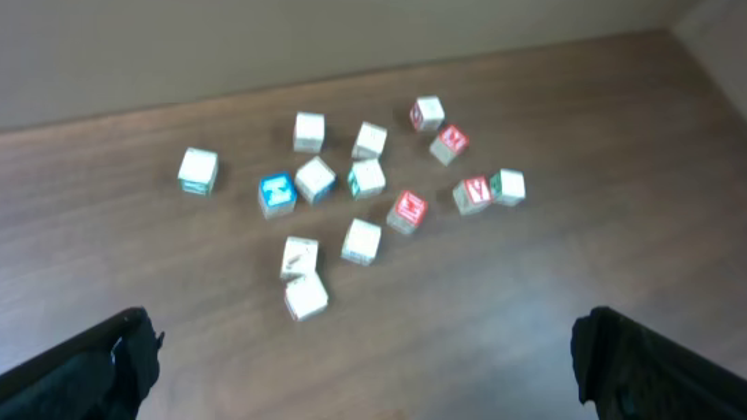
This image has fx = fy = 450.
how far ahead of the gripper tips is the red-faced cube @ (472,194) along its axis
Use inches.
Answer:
14.7 inches.
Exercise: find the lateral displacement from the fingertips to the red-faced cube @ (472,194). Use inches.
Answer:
4.5 inches right.
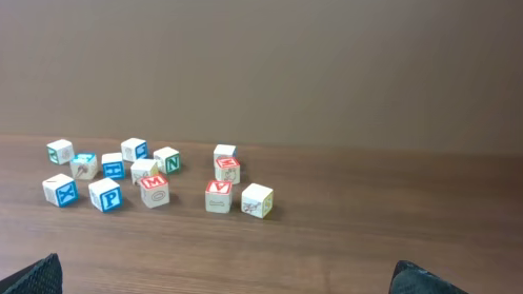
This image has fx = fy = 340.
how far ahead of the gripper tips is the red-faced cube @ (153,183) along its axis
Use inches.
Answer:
12.5 inches.
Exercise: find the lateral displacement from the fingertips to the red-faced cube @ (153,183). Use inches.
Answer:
3.9 inches left.
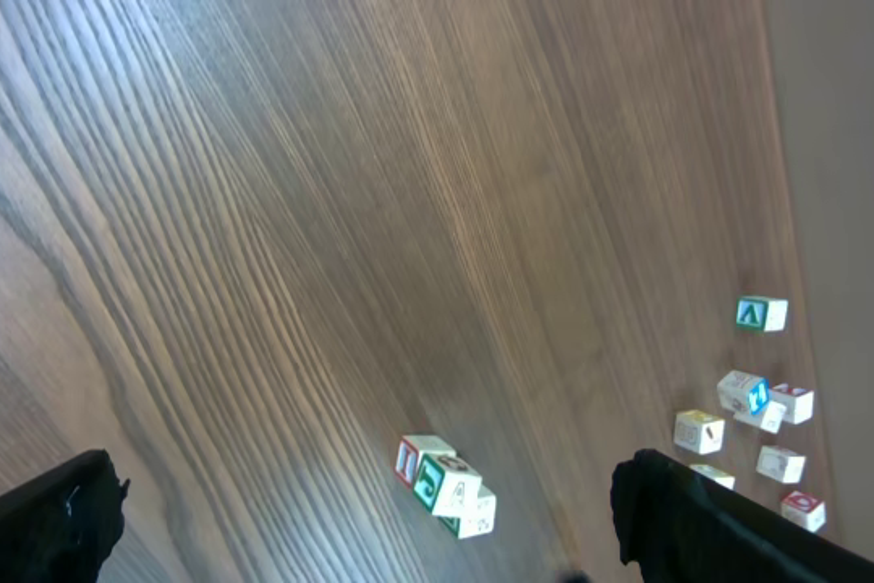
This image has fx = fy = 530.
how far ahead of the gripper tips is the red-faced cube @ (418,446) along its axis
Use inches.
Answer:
8.3 inches.
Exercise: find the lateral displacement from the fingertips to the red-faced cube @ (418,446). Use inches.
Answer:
1.2 inches right.
